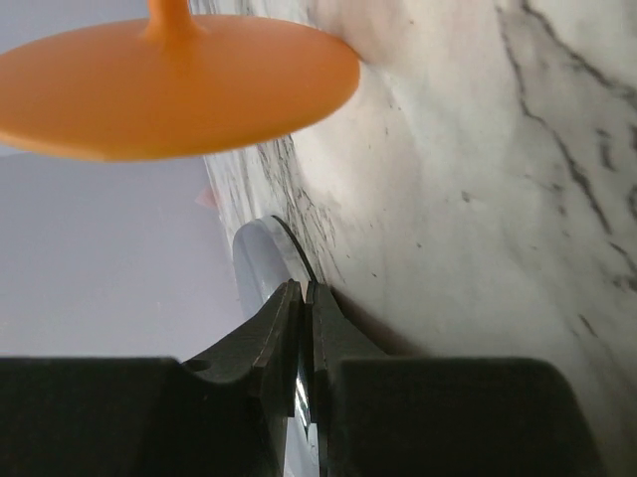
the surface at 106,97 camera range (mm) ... 60
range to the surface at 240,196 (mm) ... 310
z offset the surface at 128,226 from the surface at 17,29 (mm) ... 161
